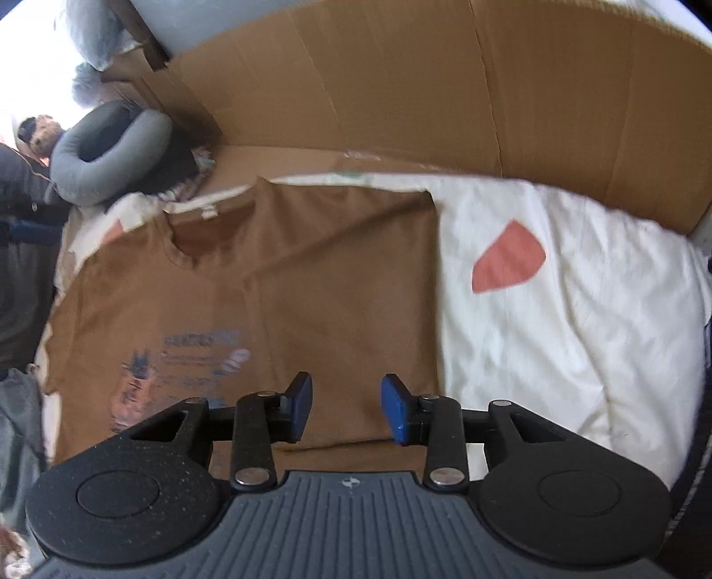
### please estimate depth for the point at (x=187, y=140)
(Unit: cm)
About 58.0 cm

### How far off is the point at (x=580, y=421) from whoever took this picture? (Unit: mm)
About 183 mm

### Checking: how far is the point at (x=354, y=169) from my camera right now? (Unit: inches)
About 16.0 in

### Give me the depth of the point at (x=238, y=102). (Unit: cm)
About 44.4 cm

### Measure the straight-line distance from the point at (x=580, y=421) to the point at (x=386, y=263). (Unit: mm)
About 211 mm

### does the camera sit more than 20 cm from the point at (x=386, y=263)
Yes

